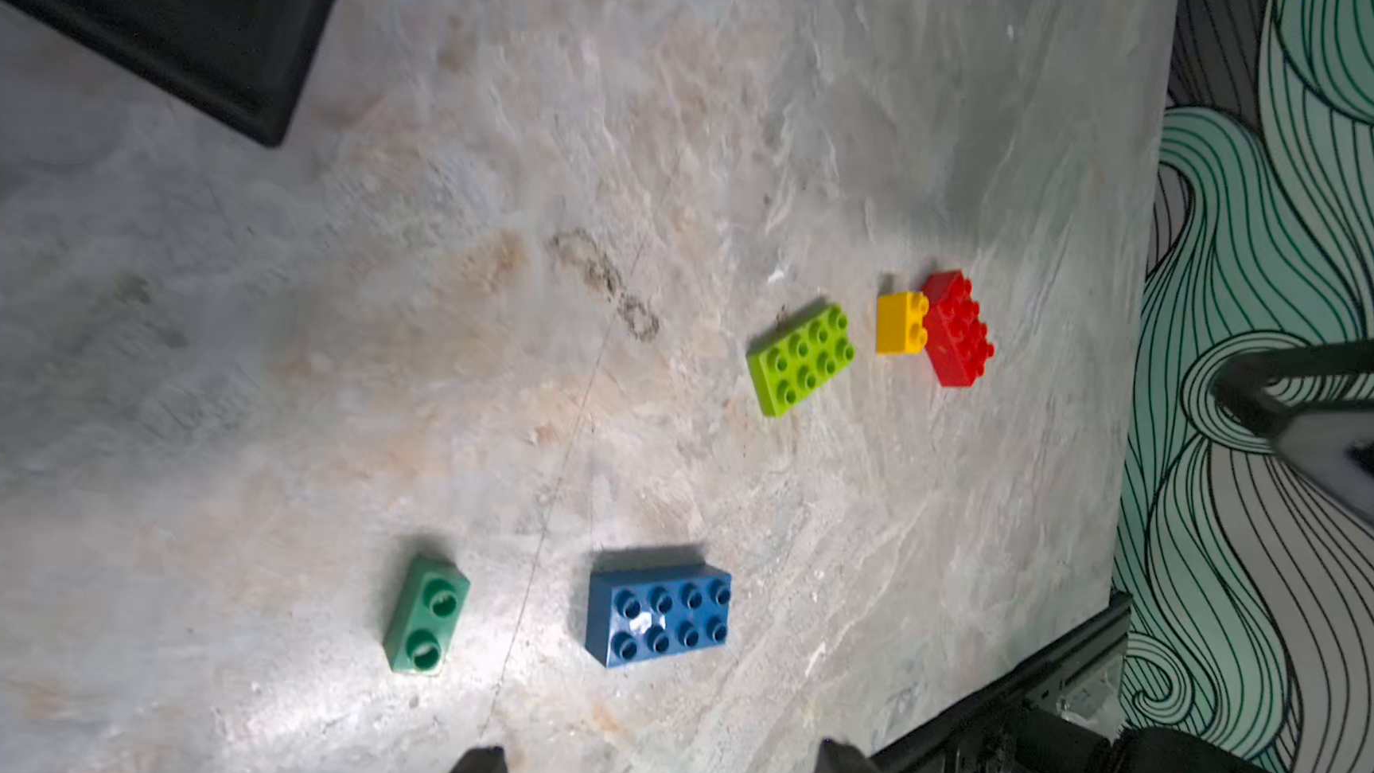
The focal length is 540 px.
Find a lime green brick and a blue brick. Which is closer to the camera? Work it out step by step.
Lime green brick: pixel (797, 363), depth ≈ 26.5 cm
Blue brick: pixel (659, 611), depth ≈ 22.1 cm
Compare the depths: 22.1 < 26.5
Closer to the camera: blue brick
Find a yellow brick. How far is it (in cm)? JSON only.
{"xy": [903, 310], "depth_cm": 30.1}
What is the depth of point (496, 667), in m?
0.207
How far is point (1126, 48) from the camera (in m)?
0.453
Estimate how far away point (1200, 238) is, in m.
0.542
